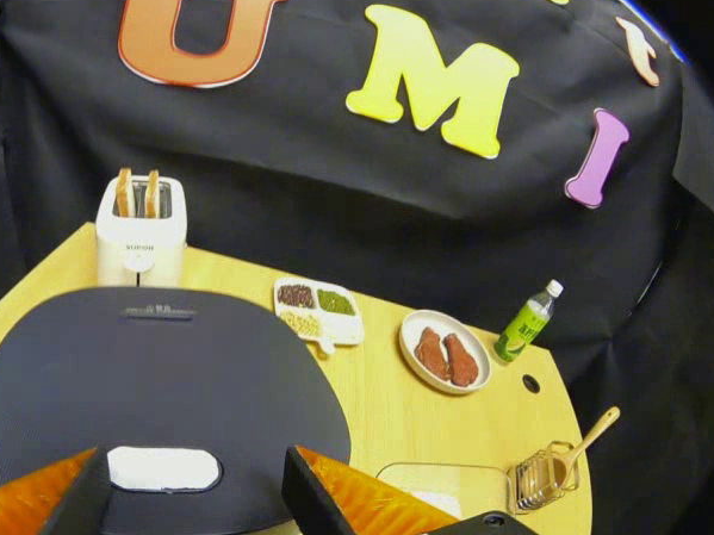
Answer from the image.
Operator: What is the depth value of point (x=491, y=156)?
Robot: about 29.0 in
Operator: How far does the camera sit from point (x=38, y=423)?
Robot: about 4.5 in
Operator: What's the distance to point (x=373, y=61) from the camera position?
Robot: about 24.2 in
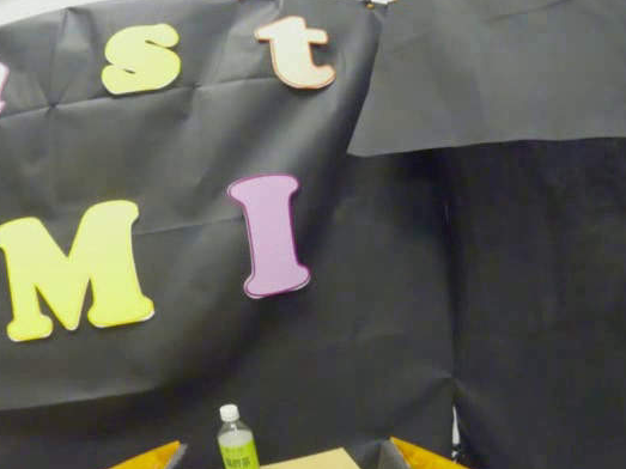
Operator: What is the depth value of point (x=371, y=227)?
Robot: about 39.4 in
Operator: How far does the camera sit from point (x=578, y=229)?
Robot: about 25.6 in
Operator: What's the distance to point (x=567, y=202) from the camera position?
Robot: about 26.5 in
